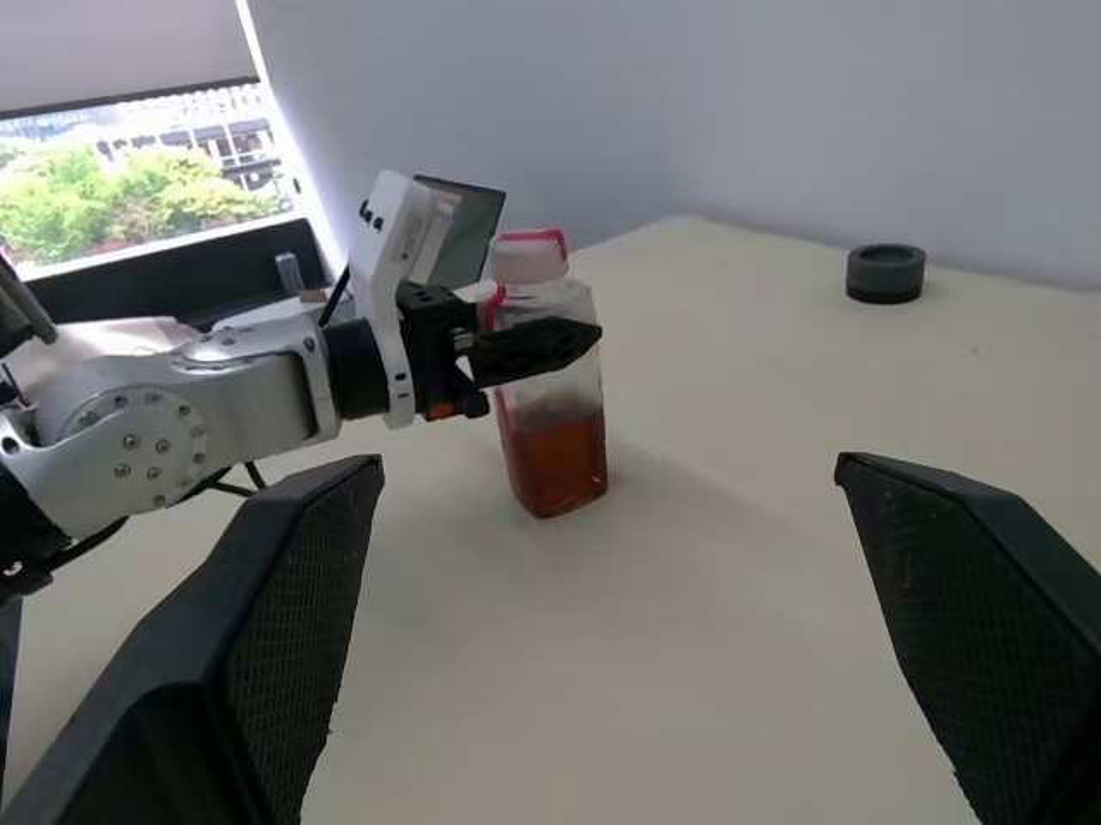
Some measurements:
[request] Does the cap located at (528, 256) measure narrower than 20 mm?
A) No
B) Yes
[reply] A
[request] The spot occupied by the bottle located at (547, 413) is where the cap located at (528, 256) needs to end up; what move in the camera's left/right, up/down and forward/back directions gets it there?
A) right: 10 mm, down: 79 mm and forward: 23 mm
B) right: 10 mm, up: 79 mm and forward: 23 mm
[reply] A
